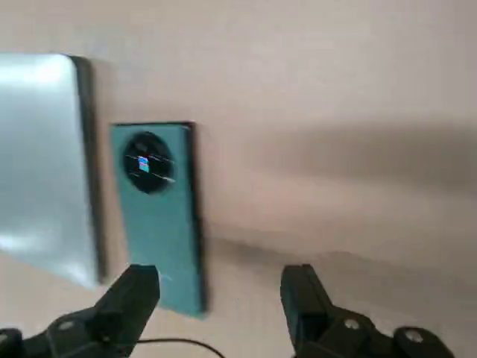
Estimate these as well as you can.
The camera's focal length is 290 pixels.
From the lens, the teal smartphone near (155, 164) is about 20.6 cm away.
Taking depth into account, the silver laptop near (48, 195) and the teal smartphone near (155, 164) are 13.7 cm apart.
